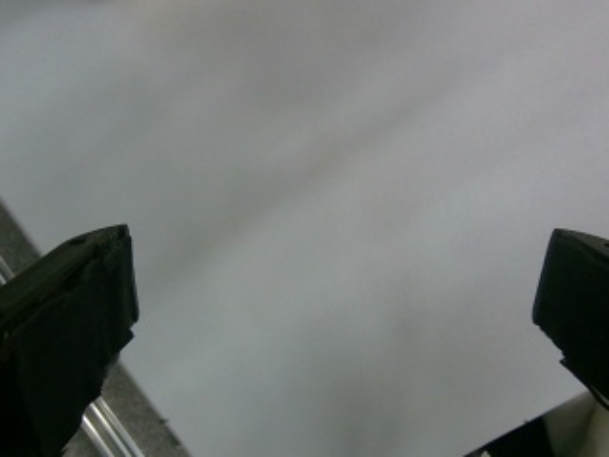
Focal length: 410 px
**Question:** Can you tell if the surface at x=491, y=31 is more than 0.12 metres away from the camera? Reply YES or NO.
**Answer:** YES

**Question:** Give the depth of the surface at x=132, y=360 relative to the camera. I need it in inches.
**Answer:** ~10.9 inches

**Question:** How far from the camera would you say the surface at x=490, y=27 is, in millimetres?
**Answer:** ~223 millimetres

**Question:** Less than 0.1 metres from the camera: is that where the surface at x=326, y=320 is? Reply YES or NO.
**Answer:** NO

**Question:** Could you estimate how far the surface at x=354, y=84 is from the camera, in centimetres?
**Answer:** ~23.4 centimetres

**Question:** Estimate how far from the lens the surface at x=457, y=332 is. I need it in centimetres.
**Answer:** ~25.4 centimetres

